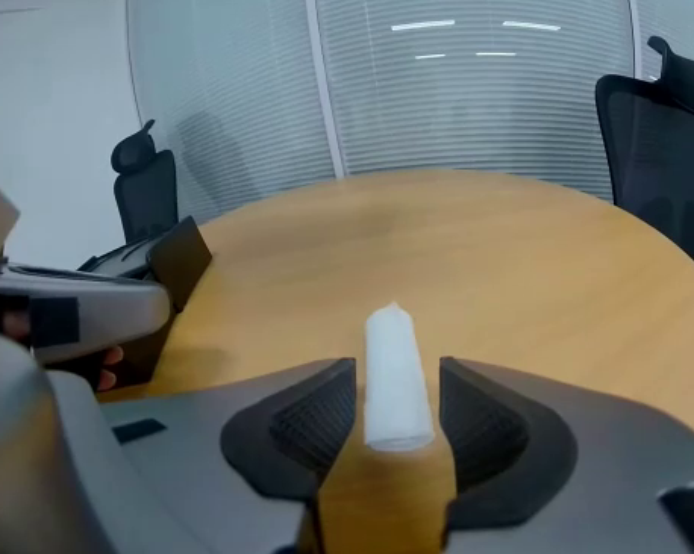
More than 8 centimetres between the camera and pixel (437,298)? Answer: Yes
What's the camera's distance to pixel (285,199)? Answer: 63.7 centimetres
For this photo, is pixel (475,305) or pixel (464,111) closer to the camera? Answer: Pixel (475,305)
Could you estimate how far pixel (520,165) is from the camera? Answer: 56.2 centimetres
